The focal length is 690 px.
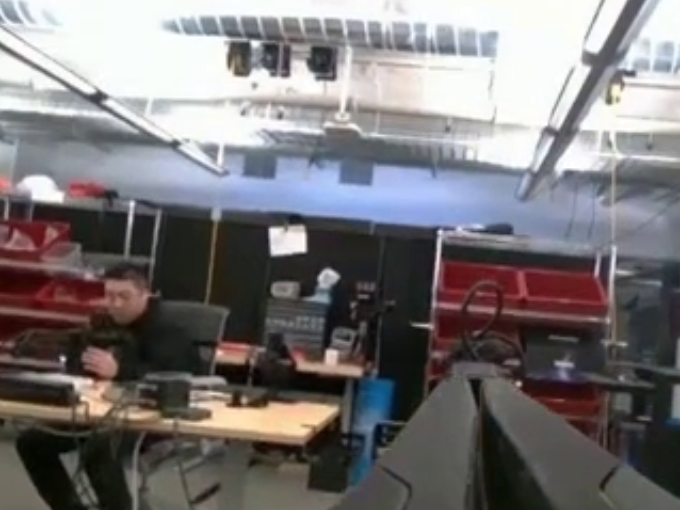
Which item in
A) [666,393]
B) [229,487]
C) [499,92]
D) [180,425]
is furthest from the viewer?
[499,92]

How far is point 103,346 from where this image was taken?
9.534 feet

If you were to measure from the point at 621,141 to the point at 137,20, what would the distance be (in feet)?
10.973

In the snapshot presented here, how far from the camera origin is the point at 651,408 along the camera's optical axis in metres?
3.509

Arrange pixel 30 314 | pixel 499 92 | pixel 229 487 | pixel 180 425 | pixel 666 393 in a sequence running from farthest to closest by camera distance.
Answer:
pixel 30 314 > pixel 499 92 > pixel 666 393 > pixel 229 487 > pixel 180 425

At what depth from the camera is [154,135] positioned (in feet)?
17.485

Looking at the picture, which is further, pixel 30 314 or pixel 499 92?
pixel 30 314

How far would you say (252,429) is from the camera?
6.853 feet

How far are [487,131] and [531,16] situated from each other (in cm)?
117.3

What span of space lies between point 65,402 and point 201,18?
106.46 inches

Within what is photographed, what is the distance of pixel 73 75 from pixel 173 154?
91.9cm

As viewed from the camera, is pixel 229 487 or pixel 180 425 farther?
pixel 229 487

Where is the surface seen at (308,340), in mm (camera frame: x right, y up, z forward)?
(-216, -614, 4982)

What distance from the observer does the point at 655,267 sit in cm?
462.6

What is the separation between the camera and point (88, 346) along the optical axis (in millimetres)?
2899

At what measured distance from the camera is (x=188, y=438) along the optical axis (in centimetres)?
208.1

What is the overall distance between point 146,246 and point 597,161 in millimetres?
3427

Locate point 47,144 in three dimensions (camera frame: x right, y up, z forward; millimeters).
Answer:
(-2204, 836, 5580)

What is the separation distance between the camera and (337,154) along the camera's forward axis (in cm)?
535.5

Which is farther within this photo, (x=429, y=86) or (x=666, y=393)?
(x=429, y=86)

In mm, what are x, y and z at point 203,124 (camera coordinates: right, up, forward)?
(-988, 955, 5307)

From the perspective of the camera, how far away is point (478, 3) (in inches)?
156.73

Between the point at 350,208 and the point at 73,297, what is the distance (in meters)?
2.109
